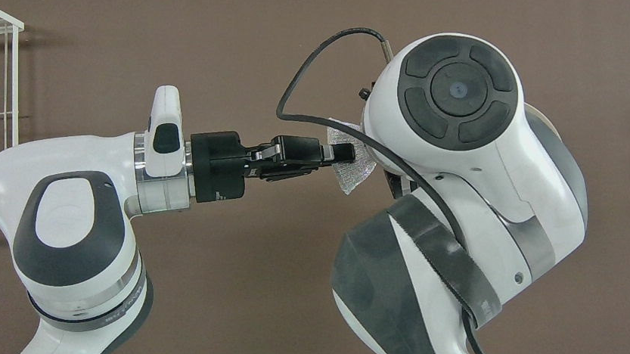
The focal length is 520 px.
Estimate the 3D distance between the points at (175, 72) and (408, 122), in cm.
69.1
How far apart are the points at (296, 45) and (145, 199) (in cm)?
44.2
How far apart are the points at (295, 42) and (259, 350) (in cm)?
50.4
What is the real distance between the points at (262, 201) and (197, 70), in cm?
24.9
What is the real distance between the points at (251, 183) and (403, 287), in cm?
58.5
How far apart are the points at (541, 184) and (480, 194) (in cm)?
3.7
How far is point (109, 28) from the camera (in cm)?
88.0
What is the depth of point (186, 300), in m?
0.830
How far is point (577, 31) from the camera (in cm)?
88.2
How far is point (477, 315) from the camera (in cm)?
32.2
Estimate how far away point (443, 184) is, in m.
0.338
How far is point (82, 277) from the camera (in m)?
0.428
